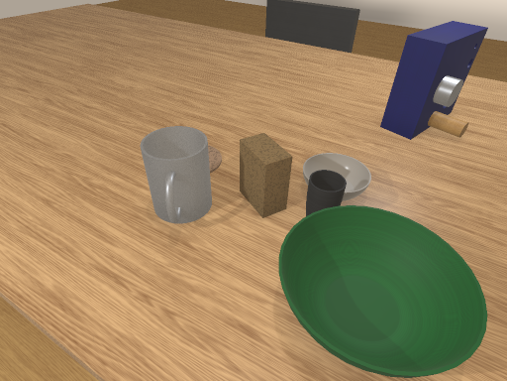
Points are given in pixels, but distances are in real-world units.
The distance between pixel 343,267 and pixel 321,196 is 3.4 inches.
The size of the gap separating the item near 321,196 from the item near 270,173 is 1.1 inches.
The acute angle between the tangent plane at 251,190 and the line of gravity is 0 degrees.
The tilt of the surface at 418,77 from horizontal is 90 degrees.
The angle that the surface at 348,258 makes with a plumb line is 52 degrees.
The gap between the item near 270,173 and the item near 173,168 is 1.8 inches.
